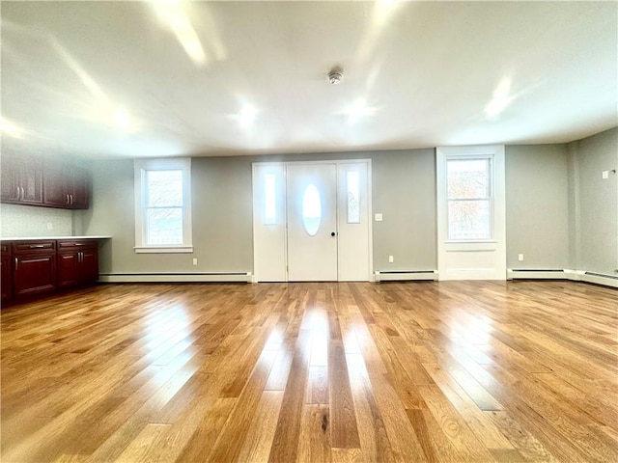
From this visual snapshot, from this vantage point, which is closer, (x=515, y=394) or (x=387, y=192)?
(x=515, y=394)

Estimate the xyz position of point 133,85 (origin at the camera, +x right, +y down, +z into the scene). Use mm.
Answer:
(-1642, -1370, 2373)

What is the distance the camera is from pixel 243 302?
3.32 meters

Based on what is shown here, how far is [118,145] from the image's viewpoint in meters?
4.05

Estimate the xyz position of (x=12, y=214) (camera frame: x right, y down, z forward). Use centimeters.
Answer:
(-461, -26, 393)

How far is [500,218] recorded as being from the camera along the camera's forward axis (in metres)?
4.46

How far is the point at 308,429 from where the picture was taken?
1.12 m

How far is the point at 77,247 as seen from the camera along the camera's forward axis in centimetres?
434

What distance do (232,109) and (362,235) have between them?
294 cm

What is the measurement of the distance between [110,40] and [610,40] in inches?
144

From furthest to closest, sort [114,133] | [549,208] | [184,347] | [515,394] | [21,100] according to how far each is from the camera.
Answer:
[549,208] → [114,133] → [21,100] → [184,347] → [515,394]

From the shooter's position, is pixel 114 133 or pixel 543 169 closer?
pixel 114 133

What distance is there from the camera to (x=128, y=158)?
190 inches

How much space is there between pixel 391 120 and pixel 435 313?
7.87 ft

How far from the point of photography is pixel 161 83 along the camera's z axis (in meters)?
2.35

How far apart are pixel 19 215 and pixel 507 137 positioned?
25.9ft

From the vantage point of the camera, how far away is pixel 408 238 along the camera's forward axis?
15.1ft

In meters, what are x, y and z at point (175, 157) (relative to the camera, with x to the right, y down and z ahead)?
(-2.53, -1.40, 4.80)

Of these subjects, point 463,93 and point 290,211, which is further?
point 290,211

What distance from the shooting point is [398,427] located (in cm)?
112

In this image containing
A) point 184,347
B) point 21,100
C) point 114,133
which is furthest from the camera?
point 114,133

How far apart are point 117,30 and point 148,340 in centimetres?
232

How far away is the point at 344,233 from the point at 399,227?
1008 millimetres
